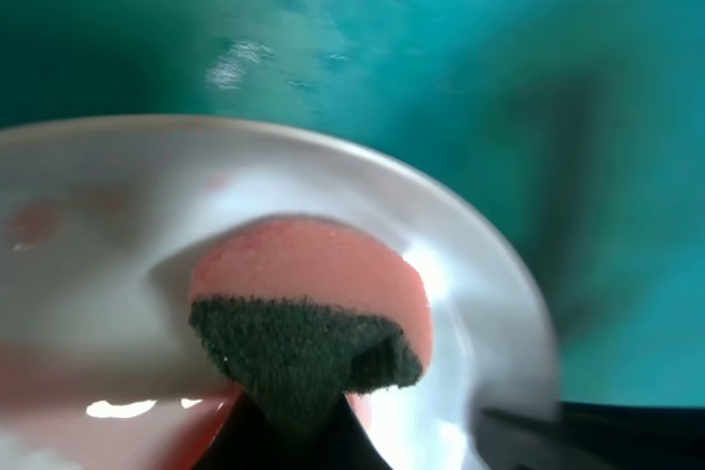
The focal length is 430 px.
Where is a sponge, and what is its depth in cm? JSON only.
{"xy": [295, 357], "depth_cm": 7.6}
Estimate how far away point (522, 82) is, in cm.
9.8
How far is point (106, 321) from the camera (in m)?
0.09
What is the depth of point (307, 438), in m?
0.06
